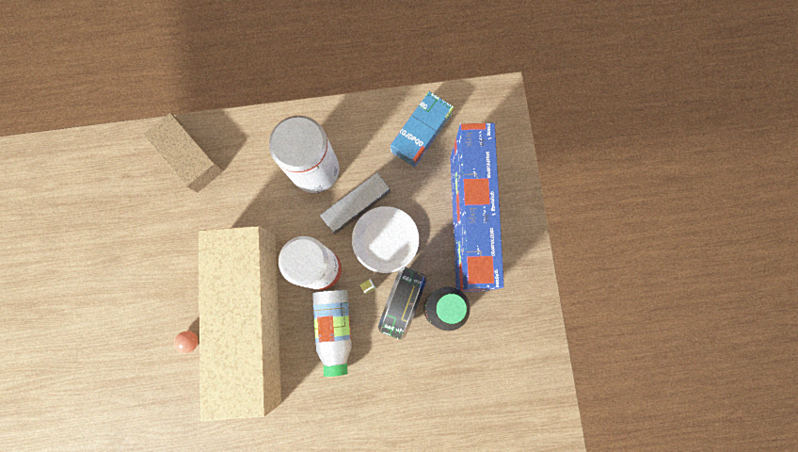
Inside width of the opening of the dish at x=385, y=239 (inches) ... 3
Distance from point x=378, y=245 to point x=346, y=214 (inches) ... 2
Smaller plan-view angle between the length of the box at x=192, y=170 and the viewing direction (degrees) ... 37
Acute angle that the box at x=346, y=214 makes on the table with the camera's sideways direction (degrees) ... 38
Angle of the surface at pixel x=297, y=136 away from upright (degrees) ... 90
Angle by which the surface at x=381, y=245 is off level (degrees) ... 0
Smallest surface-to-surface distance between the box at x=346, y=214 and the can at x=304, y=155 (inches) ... 1
